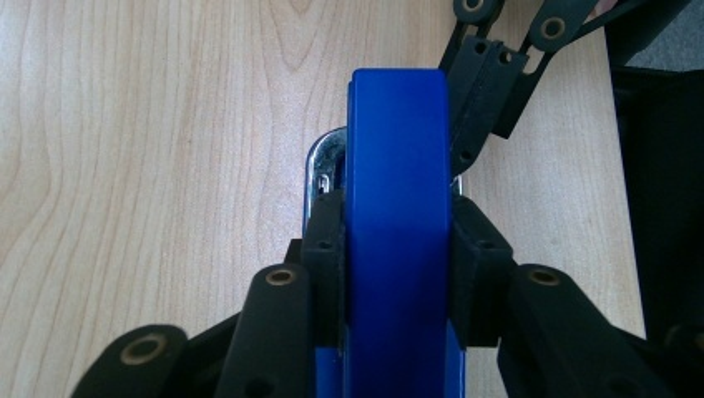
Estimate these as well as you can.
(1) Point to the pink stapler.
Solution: No pink stapler in view, so I can't say.
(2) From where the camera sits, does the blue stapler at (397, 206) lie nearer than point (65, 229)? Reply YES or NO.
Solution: YES
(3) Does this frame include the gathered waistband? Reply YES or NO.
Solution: NO
